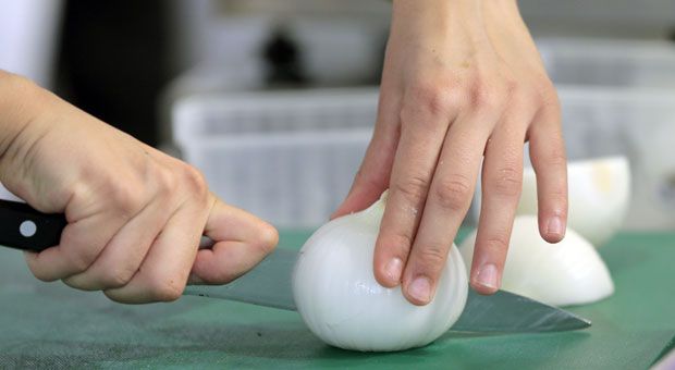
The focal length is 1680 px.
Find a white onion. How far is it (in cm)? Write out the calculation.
Pixel: (360, 295)
Endpoints: (297, 262), (452, 323)
Apparent span = √((452 - 297)² + (323 - 262)²) = 167 px
Real span ≈ 7.9 cm
Depth = focal length · real span / apparent span = 1680 · 7.9 / 167 = 79.5 cm
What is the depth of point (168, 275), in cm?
76.8
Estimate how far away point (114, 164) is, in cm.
75.5
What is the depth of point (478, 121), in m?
0.812
